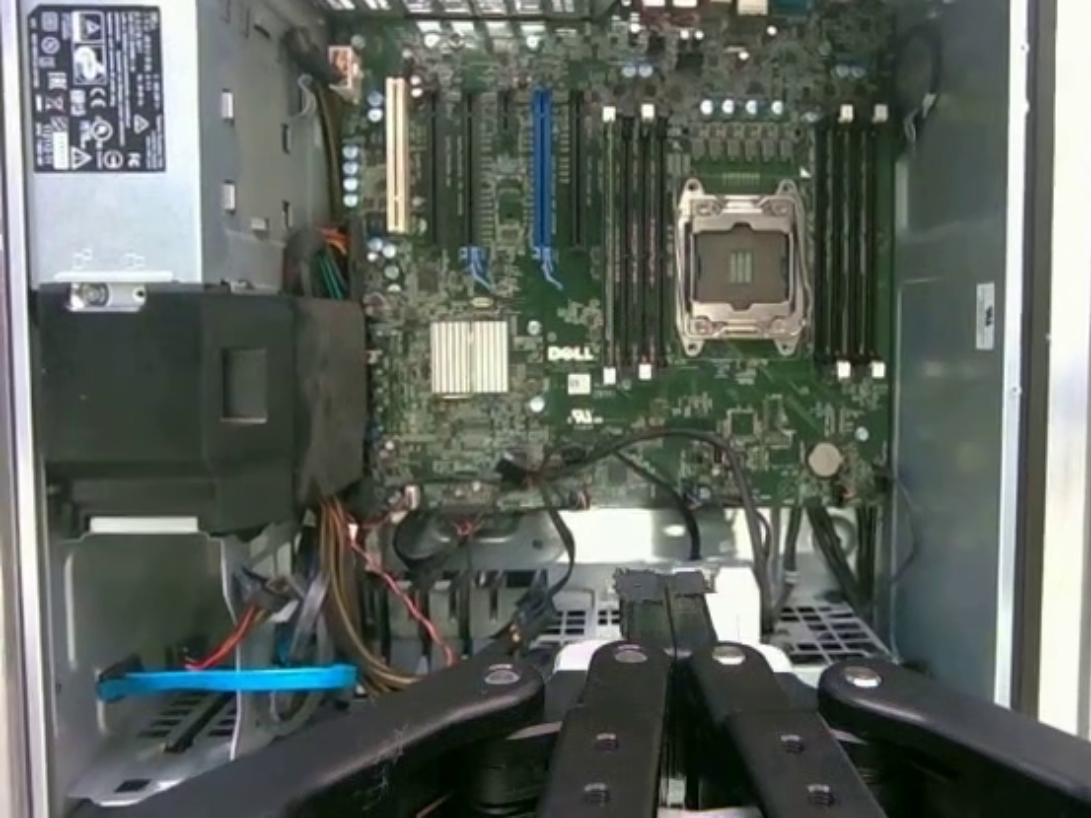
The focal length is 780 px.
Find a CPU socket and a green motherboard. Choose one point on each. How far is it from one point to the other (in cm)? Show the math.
CPU socket: pixel (742, 286), depth ~ 46.5 cm
Green motherboard: pixel (541, 267), depth ~ 46.1 cm
Difference across the image ~ 12.0 cm
Depth difference = 46.5 - 46.1 = 0.4 cm
Total distance = sqrt(difference across the image**2 + depth difference**2) = sqrt(12.0**2 + 0.4**2) = 12.0 cm
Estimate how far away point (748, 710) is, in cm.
9.2
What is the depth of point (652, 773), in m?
0.078
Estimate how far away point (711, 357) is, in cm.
46.9
